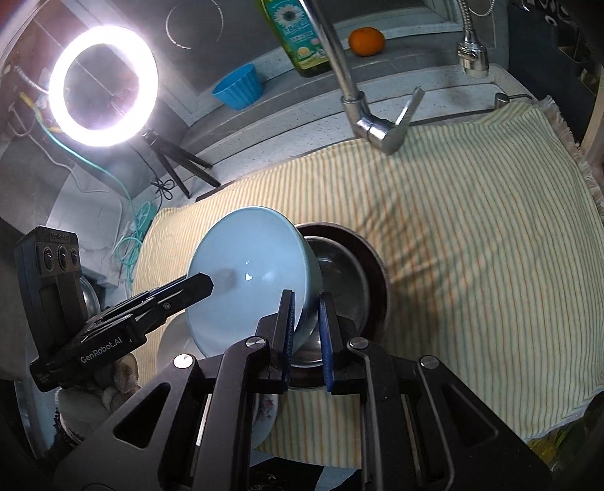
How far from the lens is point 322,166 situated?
334 millimetres

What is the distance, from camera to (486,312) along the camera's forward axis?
168 millimetres

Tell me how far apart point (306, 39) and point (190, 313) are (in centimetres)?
44.6

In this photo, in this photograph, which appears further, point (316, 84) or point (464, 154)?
point (316, 84)

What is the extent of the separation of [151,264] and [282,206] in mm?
351

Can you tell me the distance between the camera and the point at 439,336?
0.182 metres

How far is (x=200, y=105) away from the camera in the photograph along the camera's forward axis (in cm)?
51.7

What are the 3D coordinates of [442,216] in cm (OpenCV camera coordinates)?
(15.6, -2.5, 22.7)

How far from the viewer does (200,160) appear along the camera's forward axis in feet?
1.680

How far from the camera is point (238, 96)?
404 millimetres

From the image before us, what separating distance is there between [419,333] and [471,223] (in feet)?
0.431

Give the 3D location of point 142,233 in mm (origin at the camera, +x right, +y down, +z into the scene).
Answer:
(-479, -18, 576)

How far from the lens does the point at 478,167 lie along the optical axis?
220 millimetres

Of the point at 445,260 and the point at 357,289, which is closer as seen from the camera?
the point at 357,289

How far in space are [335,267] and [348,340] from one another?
11.3 centimetres

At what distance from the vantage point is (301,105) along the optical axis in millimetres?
417

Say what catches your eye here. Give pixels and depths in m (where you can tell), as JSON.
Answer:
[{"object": "ring light", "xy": [101, 83]}, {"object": "dark plate", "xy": [373, 264], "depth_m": 0.171}, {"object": "steel bowl", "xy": [339, 272], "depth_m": 0.191}]
